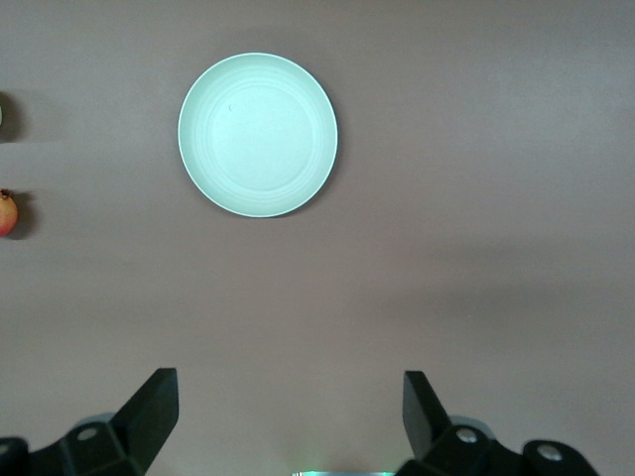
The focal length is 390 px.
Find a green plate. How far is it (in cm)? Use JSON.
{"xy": [258, 134], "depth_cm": 56.1}
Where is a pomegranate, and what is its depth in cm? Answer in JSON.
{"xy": [6, 213], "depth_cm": 55.8}
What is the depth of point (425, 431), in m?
0.118
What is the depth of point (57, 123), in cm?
56.8
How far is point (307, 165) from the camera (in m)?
0.567
